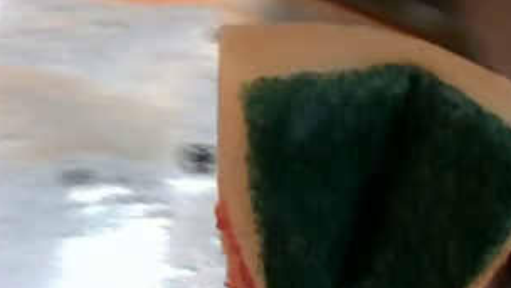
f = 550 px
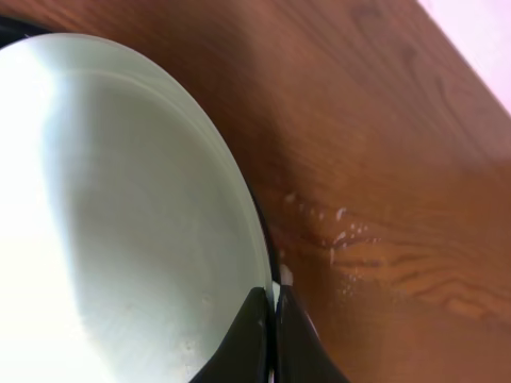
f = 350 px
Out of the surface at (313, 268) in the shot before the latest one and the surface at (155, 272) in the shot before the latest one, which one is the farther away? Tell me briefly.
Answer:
Farther: the surface at (155, 272) in the shot before the latest one
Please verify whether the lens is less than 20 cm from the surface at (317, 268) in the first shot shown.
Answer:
yes
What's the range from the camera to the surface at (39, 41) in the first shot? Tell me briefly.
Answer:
18.9 cm, roughly.
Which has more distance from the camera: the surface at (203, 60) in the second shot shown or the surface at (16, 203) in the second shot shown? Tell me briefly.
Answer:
Probably the surface at (203, 60) in the second shot shown.
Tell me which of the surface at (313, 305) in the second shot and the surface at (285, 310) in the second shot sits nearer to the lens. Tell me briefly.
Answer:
The surface at (285, 310) in the second shot, I think.
